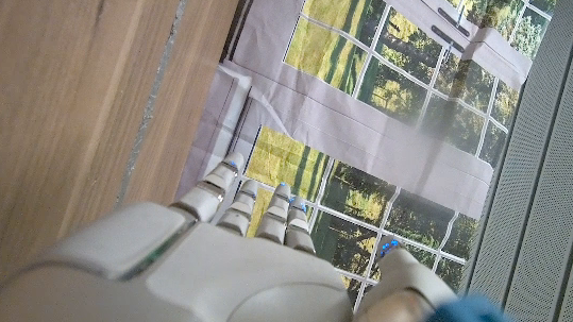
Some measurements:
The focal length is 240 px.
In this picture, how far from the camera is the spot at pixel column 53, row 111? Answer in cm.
17.5cm

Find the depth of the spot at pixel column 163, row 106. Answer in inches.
13.6in

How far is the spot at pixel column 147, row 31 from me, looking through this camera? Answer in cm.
25.7cm

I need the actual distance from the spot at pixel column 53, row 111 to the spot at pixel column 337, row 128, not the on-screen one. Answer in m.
0.515m

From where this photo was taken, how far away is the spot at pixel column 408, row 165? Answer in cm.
62.2cm

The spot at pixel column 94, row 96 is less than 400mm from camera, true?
yes

